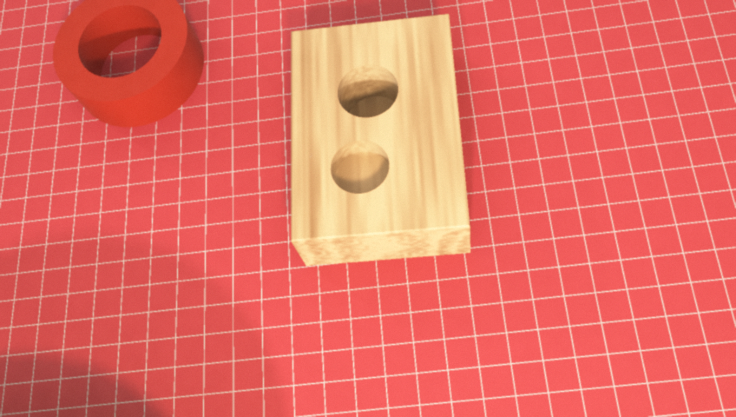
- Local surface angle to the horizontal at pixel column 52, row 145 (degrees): 0°
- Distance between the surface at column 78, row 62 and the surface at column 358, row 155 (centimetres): 11.2 centimetres
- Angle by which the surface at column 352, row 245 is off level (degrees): 90°
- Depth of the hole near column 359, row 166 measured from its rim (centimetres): 0.8 centimetres
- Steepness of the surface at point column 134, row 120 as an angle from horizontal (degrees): 90°
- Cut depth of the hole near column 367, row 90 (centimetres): 2.0 centimetres
